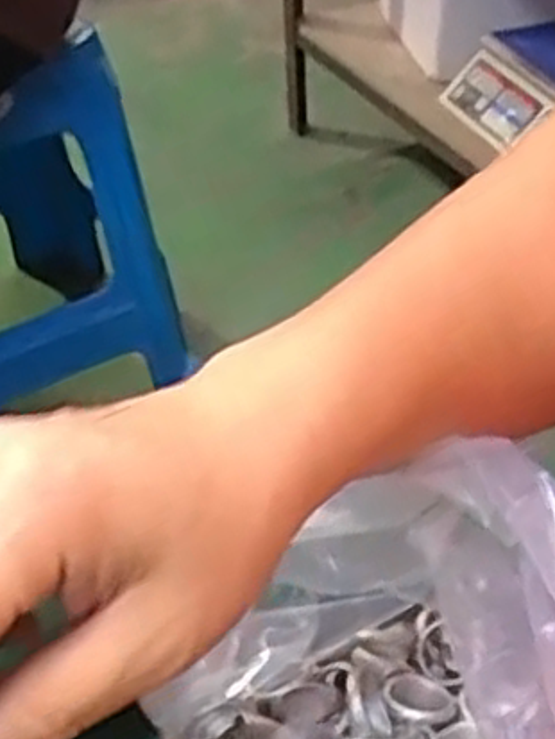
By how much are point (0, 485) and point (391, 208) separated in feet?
5.109

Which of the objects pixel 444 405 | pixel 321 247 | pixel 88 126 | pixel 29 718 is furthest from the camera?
pixel 321 247

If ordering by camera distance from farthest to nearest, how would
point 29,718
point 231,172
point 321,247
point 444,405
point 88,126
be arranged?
point 231,172 > point 321,247 > point 88,126 > point 444,405 > point 29,718

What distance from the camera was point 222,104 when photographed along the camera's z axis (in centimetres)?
187.6

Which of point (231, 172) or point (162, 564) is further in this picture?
point (231, 172)

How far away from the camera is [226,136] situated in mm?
1879

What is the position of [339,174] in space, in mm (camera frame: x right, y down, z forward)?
(107, -336, 1941)

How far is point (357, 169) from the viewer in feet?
6.365

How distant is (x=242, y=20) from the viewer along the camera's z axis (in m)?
2.114

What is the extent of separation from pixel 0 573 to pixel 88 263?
163.1 cm

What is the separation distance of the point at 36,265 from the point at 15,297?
2.38 inches

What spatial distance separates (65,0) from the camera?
1.147 meters

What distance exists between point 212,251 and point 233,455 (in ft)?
5.276

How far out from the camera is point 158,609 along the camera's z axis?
0.255 m

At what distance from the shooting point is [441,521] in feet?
1.113

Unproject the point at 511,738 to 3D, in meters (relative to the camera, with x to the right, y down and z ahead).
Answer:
(0.070, 0.110, 0.335)

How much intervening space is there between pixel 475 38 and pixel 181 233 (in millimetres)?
578

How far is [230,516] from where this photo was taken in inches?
10.30

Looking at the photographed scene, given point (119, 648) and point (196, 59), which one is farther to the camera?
point (196, 59)

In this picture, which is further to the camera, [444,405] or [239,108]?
[239,108]

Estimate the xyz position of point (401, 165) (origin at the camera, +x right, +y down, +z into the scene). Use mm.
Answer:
(199, -325, 1788)

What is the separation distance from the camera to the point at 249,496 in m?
0.266

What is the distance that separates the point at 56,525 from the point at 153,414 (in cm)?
4.2
